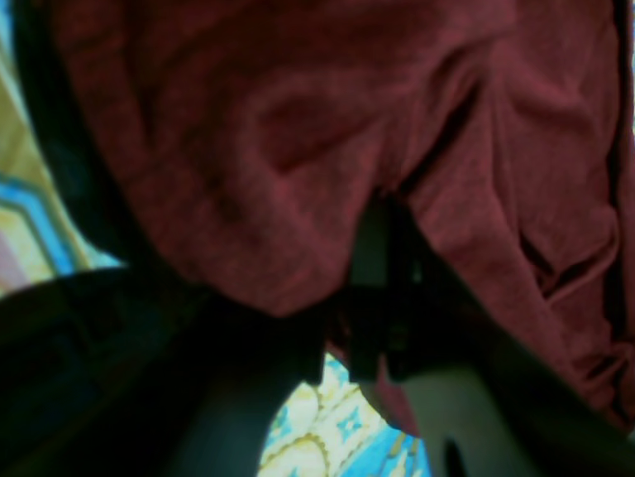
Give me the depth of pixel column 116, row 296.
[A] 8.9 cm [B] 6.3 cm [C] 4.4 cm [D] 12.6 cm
[A] 8.9 cm

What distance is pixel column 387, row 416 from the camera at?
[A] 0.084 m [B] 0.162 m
[B] 0.162 m

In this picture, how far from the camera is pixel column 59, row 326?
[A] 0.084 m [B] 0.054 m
[A] 0.084 m

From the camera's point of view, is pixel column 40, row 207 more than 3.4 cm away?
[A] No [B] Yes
[B] Yes

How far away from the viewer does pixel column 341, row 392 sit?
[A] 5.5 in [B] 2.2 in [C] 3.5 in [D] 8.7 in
[A] 5.5 in

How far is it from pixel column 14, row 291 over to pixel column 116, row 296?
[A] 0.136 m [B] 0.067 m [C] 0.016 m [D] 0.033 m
[C] 0.016 m

